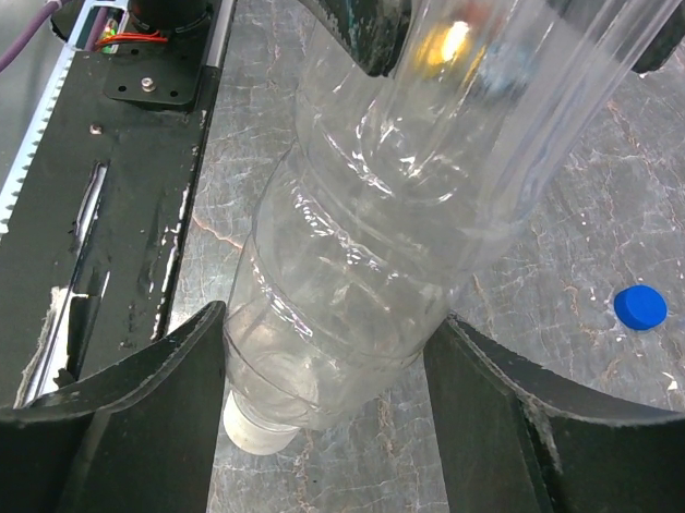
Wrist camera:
The depth of the spot at pixel 315,439 is twenty-eight centimetres.
The real-world distance between the spot at pixel 310,198 and the spot at pixel 105,269 is approximately twenty-four centimetres.
The depth of the spot at pixel 105,269 is thirty-one centimetres.
From the viewpoint of this photo, the spot at pixel 440,478 is twenty-seven centimetres away.
From the lens, the spot at pixel 319,490 is about twenty-six centimetres away.
The distance between the camera and the spot at pixel 22,124 comes out to thirty-five centimetres.
The spot at pixel 310,198 is at a depth of twelve centimetres.
The spot at pixel 275,165 appears at a camera distance of thirty-five centimetres.
